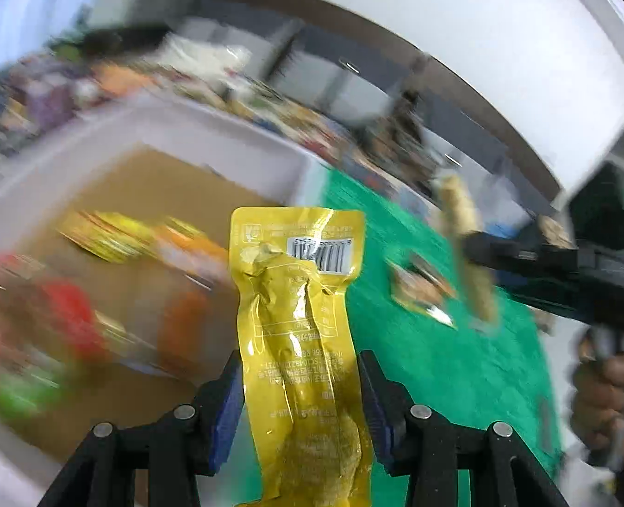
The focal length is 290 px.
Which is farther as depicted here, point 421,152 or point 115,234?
point 421,152

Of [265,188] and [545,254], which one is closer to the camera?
[545,254]

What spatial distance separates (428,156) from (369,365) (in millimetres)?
1221

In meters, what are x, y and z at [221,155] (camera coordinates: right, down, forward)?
(-0.139, -0.155, 0.413)

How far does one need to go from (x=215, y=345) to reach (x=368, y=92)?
1234 mm

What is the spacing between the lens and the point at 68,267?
0.214 metres

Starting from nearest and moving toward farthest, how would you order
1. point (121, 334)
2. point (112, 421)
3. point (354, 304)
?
point (112, 421) → point (121, 334) → point (354, 304)

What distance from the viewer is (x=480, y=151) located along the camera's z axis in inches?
46.88

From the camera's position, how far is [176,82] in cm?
84.6

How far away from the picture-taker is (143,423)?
6.61 inches

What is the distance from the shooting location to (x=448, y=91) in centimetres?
114.0

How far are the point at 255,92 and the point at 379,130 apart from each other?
1.707 ft

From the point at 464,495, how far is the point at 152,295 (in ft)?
1.521

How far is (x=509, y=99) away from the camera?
3.567ft

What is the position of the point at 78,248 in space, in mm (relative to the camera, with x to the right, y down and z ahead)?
(-252, -14, 234)

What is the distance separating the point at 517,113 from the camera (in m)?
1.116

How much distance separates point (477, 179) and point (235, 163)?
1282mm

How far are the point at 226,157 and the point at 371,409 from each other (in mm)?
417

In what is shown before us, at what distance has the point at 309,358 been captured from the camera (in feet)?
0.340

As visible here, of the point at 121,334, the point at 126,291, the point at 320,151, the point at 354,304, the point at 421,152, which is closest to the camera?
the point at 121,334

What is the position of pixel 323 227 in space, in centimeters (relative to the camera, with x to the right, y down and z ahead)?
(0.6, -1.2, 13.3)

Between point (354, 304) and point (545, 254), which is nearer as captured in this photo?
point (545, 254)

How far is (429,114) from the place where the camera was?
1159mm
